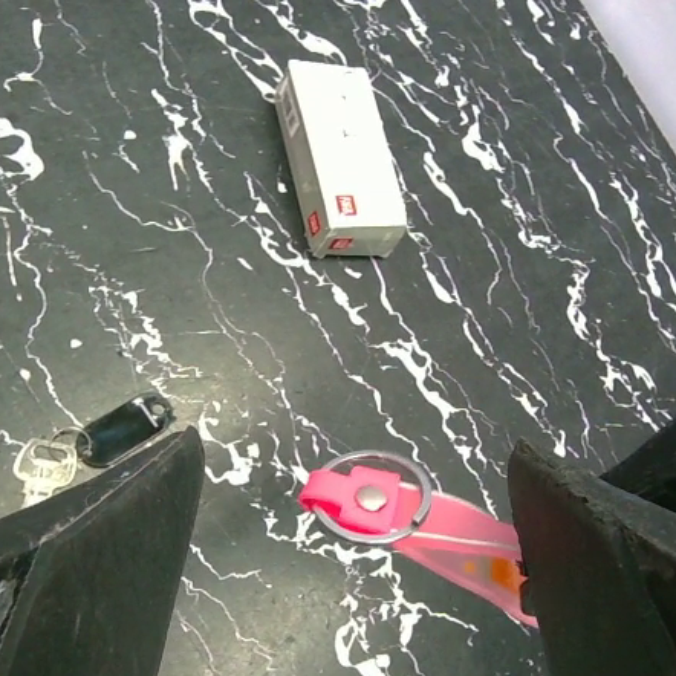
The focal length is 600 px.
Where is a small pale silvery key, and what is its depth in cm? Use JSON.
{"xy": [45, 465], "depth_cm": 27.3}
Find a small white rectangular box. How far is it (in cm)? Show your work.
Location: (351, 202)
Endpoints: (318, 63), (363, 254)
Span in pixels = sqrt((363 - 318)**2 + (254 - 63)**2) = 196 px
Real span ~ 11.8 cm
Depth = focal length * real span / span in pixels = 600 * 11.8 / 196 = 36.1 cm
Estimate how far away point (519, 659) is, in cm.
35.9
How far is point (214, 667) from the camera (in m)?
0.28
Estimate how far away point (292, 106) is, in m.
0.36
